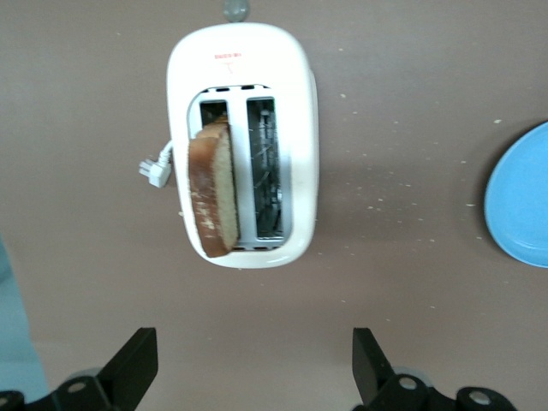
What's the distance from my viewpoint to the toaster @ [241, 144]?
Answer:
Looks like 0.295 m.
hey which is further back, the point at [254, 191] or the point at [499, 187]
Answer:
The point at [499, 187], by depth.
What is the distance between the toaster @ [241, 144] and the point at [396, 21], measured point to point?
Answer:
About 0.262 m.
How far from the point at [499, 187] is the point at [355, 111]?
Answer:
Approximately 0.211 m.
